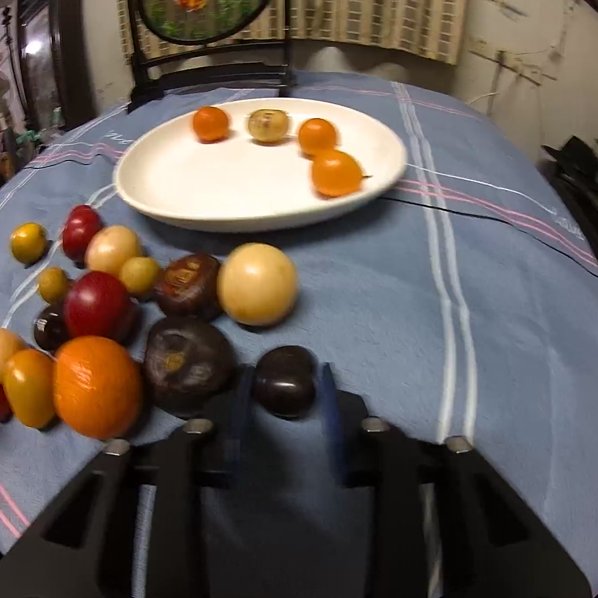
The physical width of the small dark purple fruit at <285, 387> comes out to 2.5 cm.
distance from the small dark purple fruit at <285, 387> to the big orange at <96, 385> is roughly 7.4 cm
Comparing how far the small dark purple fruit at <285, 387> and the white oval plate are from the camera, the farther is the white oval plate.
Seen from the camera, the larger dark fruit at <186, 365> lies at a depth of 10.6 cm.
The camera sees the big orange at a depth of 8.6 cm.
